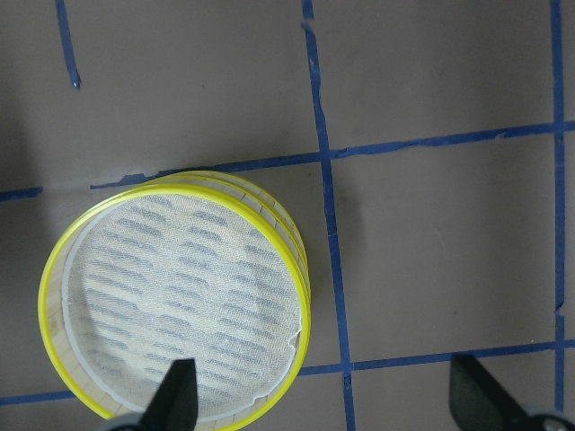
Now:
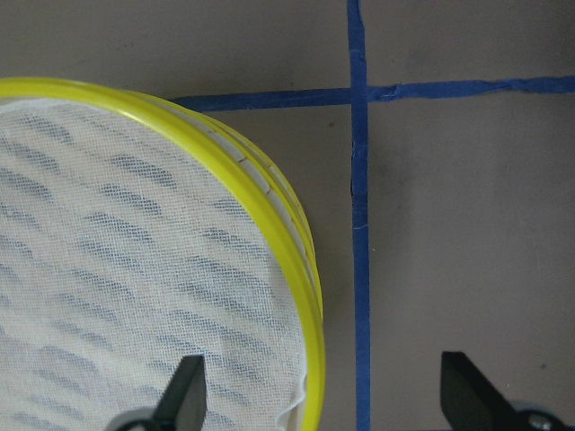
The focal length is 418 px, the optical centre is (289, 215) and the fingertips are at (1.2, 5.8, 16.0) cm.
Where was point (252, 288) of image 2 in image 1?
[271, 275]
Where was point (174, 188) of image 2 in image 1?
[227, 226]
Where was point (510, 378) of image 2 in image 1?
[435, 322]
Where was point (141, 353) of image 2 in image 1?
[214, 314]
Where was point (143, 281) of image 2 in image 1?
[213, 275]
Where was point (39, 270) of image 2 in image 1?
[158, 274]
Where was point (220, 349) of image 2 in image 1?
[256, 309]
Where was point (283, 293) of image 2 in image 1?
[287, 276]
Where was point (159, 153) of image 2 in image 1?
[218, 209]
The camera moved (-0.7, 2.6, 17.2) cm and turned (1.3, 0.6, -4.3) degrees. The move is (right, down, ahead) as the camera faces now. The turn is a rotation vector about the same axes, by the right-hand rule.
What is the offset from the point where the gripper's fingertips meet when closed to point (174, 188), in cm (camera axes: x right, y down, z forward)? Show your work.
Same point in image 1: (227, 226)
Lens distortion: small
Without the rotation = (227, 226) rotated by (-1.3, -0.6, 4.3) degrees = (221, 231)
Shift in x = 221 - 174 = 47 px
Pixels from centre = 221 - 289 = -68 px
Depth = (focal length * move right - pixels from centre * move ahead) / shift = (418 * (-0.7) - (-68) * 17.2) / 47 = (-292.6 - (-1169.6)) / 47 = 877 / 47 = 18.7 cm
Right of the camera = (x - centre x) * depth / focal length = (174 - 289) * 18.7 / 418 = -5.1 cm
Down from the camera = (y - centre y) * depth / focal length = (188 - 215) * 18.7 / 418 = -1.2 cm
From the fingertips = (right, down, depth) - fingertips = (-5.1, -1.2, 18.7) - (1.2, 5.8, 16.0) = (-6.3, -7.0, 2.7) cm
Between the fingers? no
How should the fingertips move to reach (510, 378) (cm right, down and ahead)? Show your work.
Same point in image 1: (435, 322)
Lens distortion: small
Without the rotation = (435, 322) rotated by (-1.3, -0.6, 4.3) degrees = (422, 342)
Shift in x = 422 - 510 = -88 px
Pixels from centre = 422 - 289 = 133 px
Depth = (focal length * move right - pixels from centre * move ahead) / shift = (418 * (-0.7) - 133 * 17.2) / (-88) = (-292.6 - 2287.6) / (-88) = -2580.2 / (-88) = 29.3 cm
Right of the camera = (x - centre x) * depth / focal length = (510 - 289) * 29.3 / 418 = 15.5 cm
Down from the camera = (y - centre y) * depth / focal length = (378 - 215) * 29.3 / 418 = 11.4 cm
From the fingertips = (right, down, depth) - fingertips = (15.5, 11.4, 29.3) - (1.2, 5.8, 16.0) = (14.3, 5.6, 13.3) cm
Between the fingers? no
